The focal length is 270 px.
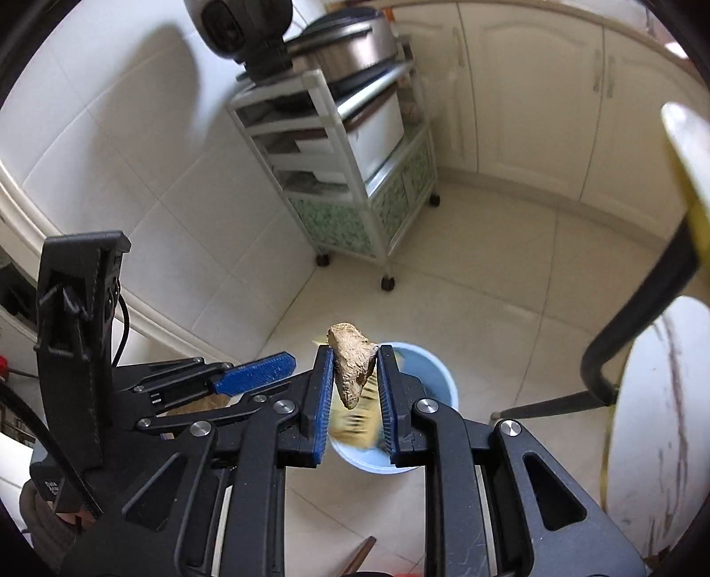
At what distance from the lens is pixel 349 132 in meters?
0.496

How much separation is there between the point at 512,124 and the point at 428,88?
0.285 meters

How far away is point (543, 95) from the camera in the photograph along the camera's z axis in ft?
1.595

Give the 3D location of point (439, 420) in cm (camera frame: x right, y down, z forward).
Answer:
(2.5, 3.7, 6.8)

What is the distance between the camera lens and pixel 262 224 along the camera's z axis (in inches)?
30.18

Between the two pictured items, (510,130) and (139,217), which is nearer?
(139,217)

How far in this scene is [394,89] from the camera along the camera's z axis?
56.8 cm

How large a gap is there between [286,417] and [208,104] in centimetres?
71.0

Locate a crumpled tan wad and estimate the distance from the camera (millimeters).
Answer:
(353, 361), 113 millimeters

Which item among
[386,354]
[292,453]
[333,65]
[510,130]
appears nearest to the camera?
[292,453]

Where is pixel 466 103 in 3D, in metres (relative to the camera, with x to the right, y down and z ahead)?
(0.363, -0.583, 0.666)

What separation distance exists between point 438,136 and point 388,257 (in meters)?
0.500

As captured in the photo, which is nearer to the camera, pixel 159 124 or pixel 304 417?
pixel 304 417

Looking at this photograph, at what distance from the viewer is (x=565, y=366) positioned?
1.826ft

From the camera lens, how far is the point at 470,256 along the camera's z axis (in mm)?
832

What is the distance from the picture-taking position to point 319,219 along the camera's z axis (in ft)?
2.613

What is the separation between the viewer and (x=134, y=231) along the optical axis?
46.5 cm

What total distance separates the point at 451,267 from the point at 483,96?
56.9cm
